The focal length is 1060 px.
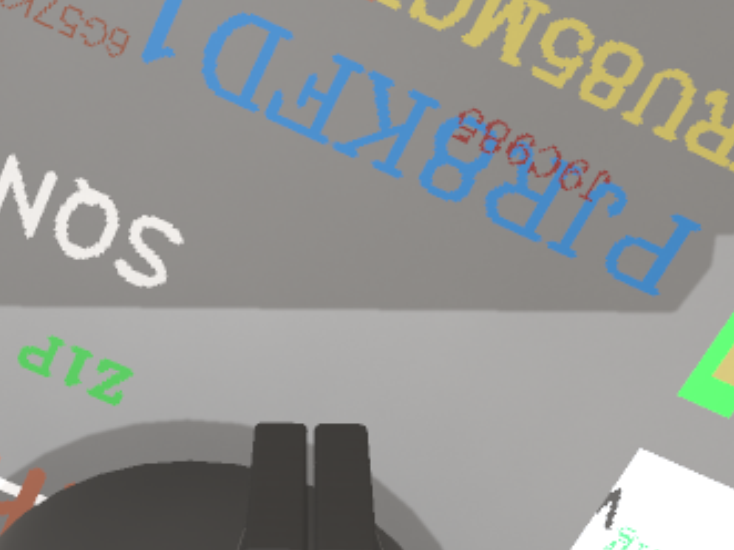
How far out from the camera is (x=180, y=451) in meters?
0.187

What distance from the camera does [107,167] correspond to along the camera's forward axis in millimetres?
165

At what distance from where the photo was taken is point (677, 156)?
16.9 centimetres

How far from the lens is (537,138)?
0.167m

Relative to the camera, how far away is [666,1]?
6.27 inches

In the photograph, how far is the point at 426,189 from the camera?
16.9 centimetres

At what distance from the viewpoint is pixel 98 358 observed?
17.9 centimetres
